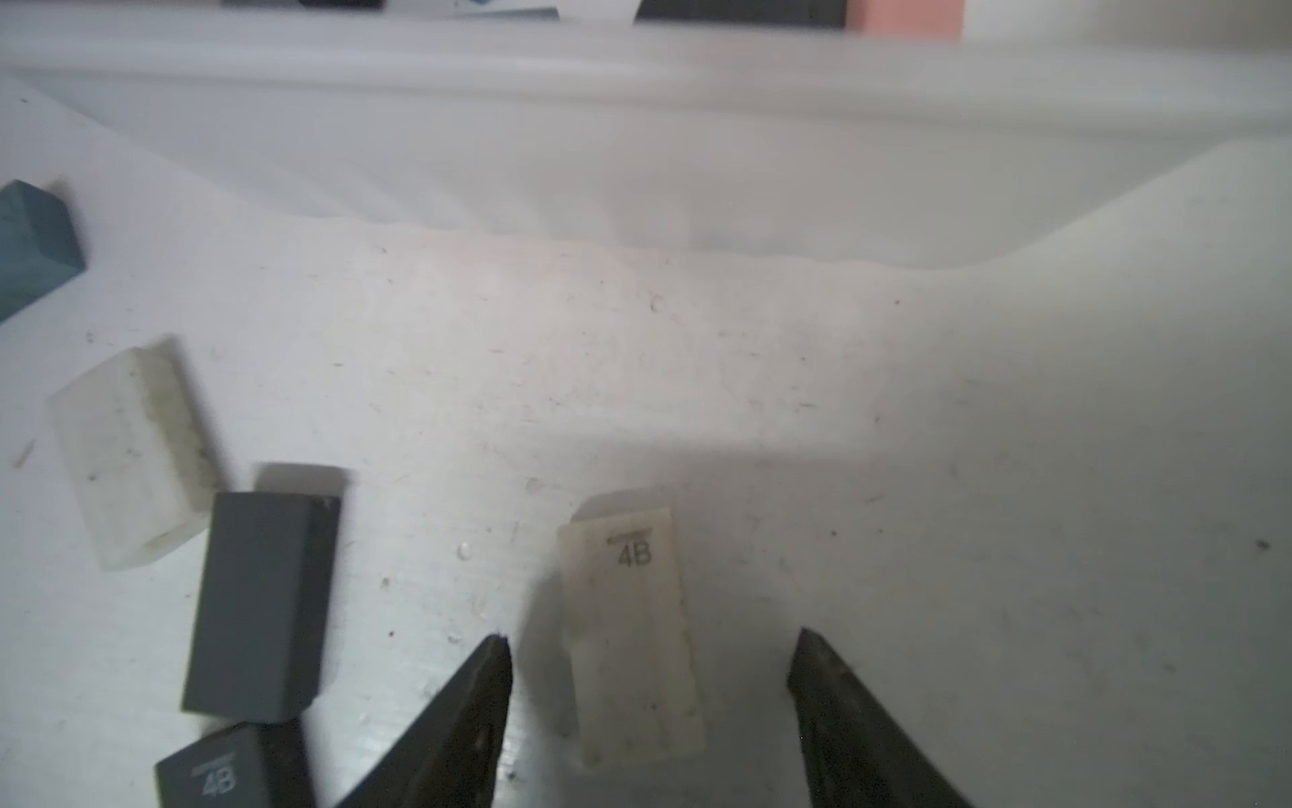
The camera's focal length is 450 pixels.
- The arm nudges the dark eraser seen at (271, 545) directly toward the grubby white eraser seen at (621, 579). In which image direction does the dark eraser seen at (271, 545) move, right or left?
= right
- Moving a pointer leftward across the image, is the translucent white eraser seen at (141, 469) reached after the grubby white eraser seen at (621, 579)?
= yes
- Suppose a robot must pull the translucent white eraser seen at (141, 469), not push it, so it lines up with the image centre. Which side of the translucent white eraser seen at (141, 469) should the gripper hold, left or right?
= right
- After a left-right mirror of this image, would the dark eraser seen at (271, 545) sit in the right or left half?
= right
